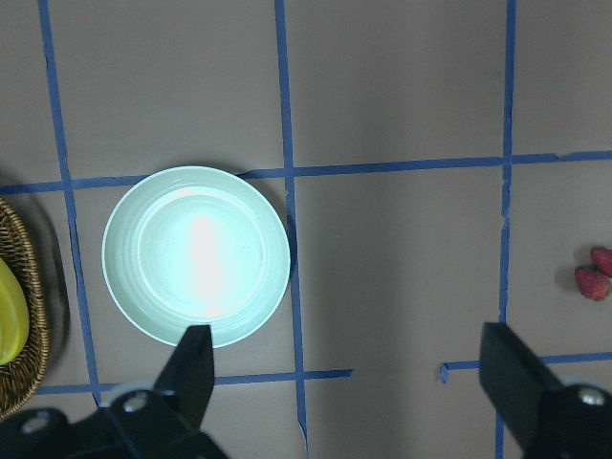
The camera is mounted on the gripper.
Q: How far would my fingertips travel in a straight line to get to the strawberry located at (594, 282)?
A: Distance is 44.5 centimeters.
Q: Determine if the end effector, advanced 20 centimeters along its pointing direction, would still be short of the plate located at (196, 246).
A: Yes
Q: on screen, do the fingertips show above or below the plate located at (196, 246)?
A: The fingertips appear below the plate located at (196, 246) in the image.
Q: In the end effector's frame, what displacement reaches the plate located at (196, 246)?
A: The fingertips will meet the plate located at (196, 246) after a gripper-frame move of 14.7 centimeters left, 4.9 centimeters down and 32.2 centimeters forward.
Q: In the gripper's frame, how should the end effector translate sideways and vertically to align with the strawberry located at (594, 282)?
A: To center the strawberry located at (594, 282) on the tool axis, the gripper moves 28.9 centimeters right and 8.9 centimeters down.
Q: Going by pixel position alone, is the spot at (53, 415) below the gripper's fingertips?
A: Yes.
